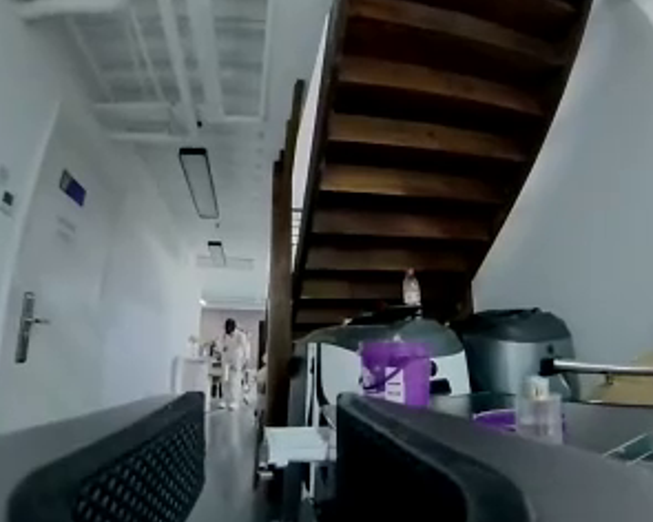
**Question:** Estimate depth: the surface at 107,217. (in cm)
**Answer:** 203.5

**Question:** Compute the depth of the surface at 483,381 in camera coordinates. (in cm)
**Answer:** 140.7

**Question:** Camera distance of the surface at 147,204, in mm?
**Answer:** 2903

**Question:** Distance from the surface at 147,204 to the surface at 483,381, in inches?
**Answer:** 119.2

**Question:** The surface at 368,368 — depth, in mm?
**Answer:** 706

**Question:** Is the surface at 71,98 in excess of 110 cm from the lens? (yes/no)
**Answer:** Yes

